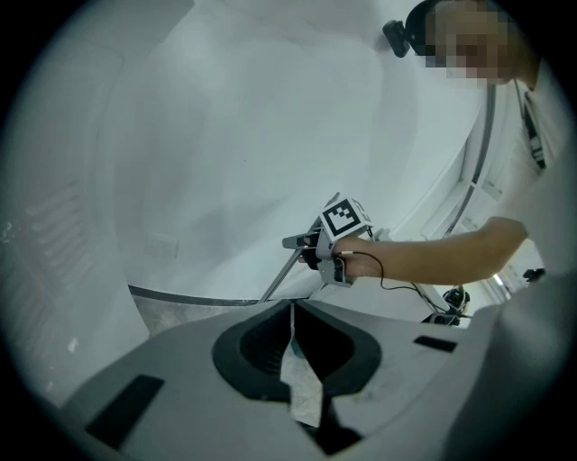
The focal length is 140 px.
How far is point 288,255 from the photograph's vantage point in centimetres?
52.1

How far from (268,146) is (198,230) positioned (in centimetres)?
26.9

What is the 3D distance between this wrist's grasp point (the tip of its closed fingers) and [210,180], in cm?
28.0

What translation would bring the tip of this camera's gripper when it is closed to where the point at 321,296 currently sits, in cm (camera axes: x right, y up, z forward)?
(20.1, -38.9, 73.6)

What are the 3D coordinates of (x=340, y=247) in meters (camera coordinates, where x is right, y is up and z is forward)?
(0.087, -0.028, 0.227)

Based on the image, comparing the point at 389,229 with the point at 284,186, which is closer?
the point at 284,186

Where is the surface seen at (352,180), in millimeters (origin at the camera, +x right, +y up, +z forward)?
(195, 157, 387)

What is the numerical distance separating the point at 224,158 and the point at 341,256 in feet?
0.97

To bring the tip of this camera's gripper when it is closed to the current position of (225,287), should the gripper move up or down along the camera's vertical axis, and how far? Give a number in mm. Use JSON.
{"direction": "down", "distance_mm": 193}

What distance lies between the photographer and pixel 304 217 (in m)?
0.42

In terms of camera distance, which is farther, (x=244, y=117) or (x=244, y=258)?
(x=244, y=258)

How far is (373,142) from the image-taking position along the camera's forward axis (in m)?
0.32

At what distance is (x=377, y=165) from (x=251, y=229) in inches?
17.74

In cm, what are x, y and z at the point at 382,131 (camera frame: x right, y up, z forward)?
(27.2, 29.2, 30.0)

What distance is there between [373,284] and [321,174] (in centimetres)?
66.6

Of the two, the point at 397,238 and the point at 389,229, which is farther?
the point at 397,238

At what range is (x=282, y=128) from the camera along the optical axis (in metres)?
0.24

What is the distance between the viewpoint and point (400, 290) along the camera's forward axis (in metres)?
0.54

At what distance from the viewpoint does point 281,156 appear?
10.91 inches

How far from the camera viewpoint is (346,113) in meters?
0.25

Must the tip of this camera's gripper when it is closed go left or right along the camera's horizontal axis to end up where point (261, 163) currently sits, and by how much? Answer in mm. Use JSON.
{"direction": "left", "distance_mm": 71}

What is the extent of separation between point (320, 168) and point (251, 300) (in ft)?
2.35

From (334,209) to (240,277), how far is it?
1.498 feet

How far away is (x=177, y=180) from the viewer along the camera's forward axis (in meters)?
0.23

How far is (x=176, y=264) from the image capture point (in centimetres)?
35.8

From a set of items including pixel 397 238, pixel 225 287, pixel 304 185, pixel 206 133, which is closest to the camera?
pixel 206 133

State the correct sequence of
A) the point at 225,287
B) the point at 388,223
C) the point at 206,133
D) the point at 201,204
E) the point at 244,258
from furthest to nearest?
the point at 388,223, the point at 225,287, the point at 244,258, the point at 201,204, the point at 206,133
